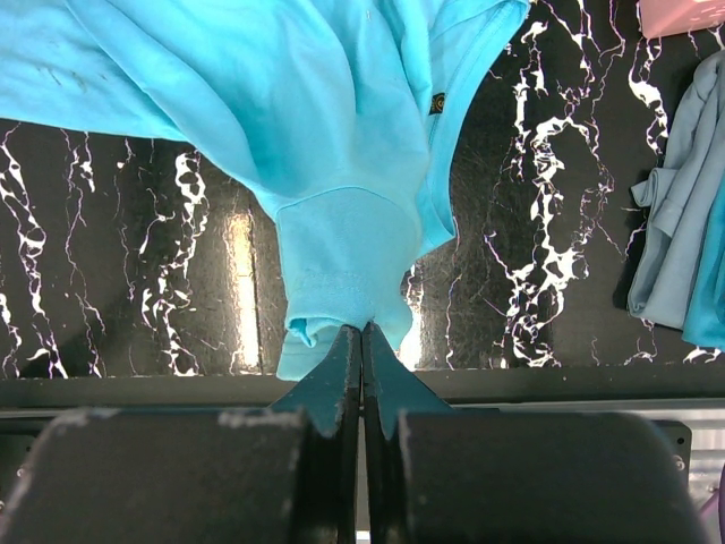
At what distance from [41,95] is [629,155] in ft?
1.641

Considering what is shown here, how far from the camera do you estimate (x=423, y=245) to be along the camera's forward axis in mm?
367

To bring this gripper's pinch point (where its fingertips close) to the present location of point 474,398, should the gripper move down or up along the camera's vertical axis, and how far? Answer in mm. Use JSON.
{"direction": "down", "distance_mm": 94}

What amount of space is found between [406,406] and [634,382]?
40.8 centimetres

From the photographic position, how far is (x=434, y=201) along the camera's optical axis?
36.8 cm

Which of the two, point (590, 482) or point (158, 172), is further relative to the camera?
point (158, 172)

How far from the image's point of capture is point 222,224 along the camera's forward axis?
1.285 ft

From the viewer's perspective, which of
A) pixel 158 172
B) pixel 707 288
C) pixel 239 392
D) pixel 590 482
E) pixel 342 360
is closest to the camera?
pixel 590 482

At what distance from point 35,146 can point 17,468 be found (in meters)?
0.314

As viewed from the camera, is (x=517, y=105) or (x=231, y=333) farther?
(x=231, y=333)

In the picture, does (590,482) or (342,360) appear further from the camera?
(342,360)

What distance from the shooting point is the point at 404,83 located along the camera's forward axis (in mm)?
339

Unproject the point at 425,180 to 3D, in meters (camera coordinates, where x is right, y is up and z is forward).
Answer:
(0.047, 0.078, 0.361)

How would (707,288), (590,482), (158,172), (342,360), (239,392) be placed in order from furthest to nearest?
(239,392)
(158,172)
(707,288)
(342,360)
(590,482)

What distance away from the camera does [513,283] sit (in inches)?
15.28

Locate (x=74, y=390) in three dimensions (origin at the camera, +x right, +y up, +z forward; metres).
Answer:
(-0.284, -0.110, 0.425)

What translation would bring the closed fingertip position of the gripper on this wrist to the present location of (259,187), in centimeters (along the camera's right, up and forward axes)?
(-7.6, 8.4, 17.4)

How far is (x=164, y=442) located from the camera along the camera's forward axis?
32 millimetres

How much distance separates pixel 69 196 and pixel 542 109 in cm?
41.7

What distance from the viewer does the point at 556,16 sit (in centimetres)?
35.1

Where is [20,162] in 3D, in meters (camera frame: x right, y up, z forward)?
(-0.308, 0.102, 0.391)

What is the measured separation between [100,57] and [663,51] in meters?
0.462

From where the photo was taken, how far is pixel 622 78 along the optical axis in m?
0.356

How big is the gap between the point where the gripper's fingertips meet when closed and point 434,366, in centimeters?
26.9

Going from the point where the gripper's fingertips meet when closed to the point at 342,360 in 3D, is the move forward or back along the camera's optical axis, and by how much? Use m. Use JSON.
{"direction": "back", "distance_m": 0.042}

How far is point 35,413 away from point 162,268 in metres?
0.202

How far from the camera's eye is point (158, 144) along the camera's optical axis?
38.3 cm
